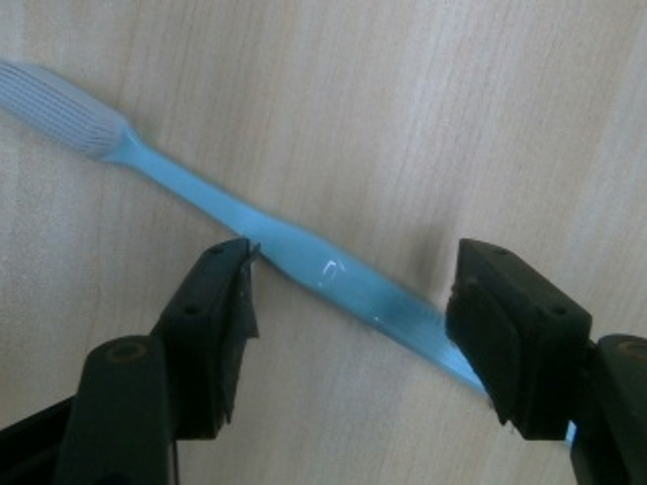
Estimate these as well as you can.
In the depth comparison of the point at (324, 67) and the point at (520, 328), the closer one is the point at (520, 328).
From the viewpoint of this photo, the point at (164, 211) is 11.1 cm away.
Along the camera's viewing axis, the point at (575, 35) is 11.0 cm out.
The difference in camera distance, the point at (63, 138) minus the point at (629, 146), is -2.0 cm.
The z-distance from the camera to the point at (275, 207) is 11.4 cm.
